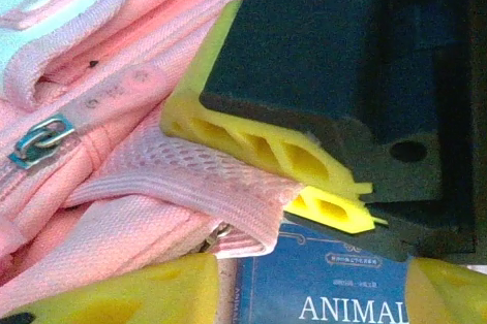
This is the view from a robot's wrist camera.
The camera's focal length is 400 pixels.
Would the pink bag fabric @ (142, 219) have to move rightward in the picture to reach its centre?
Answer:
yes
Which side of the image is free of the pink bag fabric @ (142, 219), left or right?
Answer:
right
